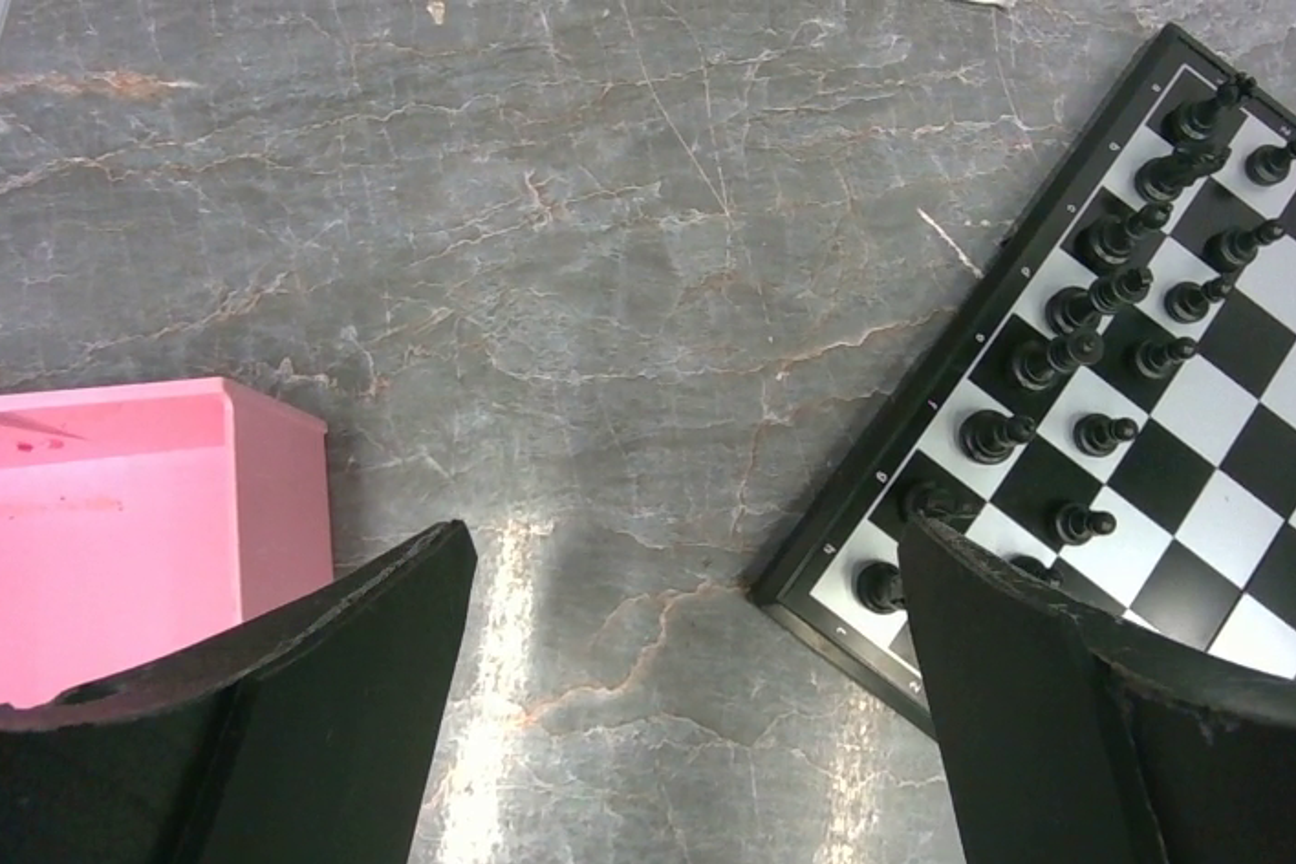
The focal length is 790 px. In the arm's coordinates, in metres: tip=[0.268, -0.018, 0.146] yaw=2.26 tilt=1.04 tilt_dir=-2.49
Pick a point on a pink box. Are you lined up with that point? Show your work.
Pink box: pixel (90, 531)
Where the gripper would land if it went straight down: (659, 552)
Offset right in the image ≈ -0.194 m
Offset up in the image ≈ 0.005 m
Image right, in the arm's axes = (cos(yaw), sin(yaw)) = (cos(2.26), sin(2.26)) = (-0.636, 0.772)
Image up, in the arm's axes = (-sin(yaw), cos(yaw)) = (-0.772, -0.636)
Move = offset right * image right + offset up * image up = -0.194 * (-0.636, 0.772) + 0.005 * (-0.772, -0.636) = (0.120, -0.153) m
Goal = tip + move = (0.268, -0.018) + (0.120, -0.153) = (0.388, -0.171) m
Length of the move = sqrt(0.120^2 + (-0.153)^2) = 0.194 m
Lined up (within 0.02 m)? 0.194 >= 0.02, so no
